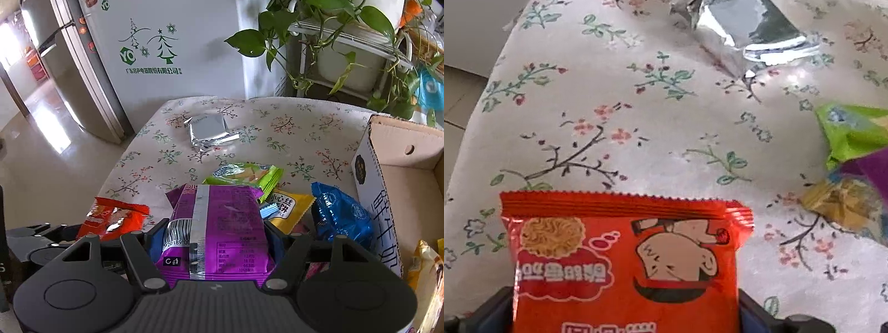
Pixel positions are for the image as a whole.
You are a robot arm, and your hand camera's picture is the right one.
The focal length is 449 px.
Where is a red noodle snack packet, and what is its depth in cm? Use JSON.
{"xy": [623, 303], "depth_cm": 12.9}
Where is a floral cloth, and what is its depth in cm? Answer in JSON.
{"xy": [630, 99], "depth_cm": 24.4}
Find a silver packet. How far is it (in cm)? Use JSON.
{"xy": [750, 33], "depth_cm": 25.9}
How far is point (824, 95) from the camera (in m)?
0.265
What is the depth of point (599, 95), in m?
0.244
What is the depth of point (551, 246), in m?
0.142
